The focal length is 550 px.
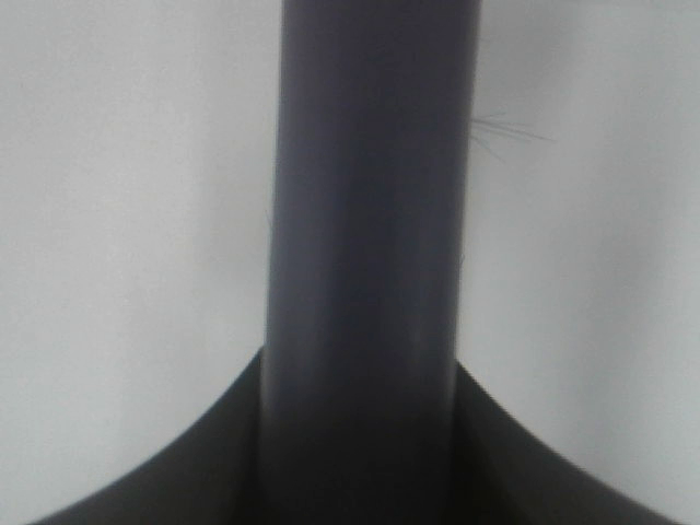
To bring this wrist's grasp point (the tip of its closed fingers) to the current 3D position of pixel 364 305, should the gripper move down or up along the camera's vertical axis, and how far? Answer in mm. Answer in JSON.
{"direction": "up", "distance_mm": 21}

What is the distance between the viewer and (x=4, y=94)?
7.03 inches

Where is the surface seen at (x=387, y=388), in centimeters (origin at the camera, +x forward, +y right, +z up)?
(9.1, 0.6, -2.4)

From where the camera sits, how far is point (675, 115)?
0.206m

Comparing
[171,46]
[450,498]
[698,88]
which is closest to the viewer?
[450,498]

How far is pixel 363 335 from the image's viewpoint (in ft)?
0.299

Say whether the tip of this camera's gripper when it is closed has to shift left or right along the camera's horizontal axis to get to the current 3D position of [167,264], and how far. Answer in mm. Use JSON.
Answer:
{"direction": "left", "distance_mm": 65}

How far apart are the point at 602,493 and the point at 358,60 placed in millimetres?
73

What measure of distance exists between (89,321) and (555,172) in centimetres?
17.8

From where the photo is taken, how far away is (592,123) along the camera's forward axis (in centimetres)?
20.3

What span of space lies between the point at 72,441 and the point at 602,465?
213 millimetres

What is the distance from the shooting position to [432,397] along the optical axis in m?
0.094

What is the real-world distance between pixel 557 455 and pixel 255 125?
147 millimetres

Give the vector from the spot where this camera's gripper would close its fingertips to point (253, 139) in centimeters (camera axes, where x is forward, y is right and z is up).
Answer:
(7.0, -3.4, 6.7)

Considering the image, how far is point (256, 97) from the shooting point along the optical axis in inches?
7.40

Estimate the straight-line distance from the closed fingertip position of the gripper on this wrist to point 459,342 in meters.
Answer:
0.104

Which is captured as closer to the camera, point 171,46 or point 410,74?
point 410,74

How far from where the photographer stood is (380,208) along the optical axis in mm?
92

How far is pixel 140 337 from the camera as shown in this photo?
0.200 meters

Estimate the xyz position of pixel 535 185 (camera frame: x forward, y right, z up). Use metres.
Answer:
(0.205, 0.069, 0.022)

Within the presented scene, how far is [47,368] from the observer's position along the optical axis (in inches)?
7.82

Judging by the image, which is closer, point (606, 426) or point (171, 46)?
point (171, 46)

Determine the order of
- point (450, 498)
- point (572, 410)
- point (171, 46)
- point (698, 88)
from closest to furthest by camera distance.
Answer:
point (450, 498)
point (171, 46)
point (698, 88)
point (572, 410)

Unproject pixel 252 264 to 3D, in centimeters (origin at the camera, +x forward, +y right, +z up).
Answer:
(19.9, -3.6, -0.8)

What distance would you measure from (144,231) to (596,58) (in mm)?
172

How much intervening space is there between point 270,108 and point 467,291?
0.327ft

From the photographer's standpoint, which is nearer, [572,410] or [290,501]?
[290,501]
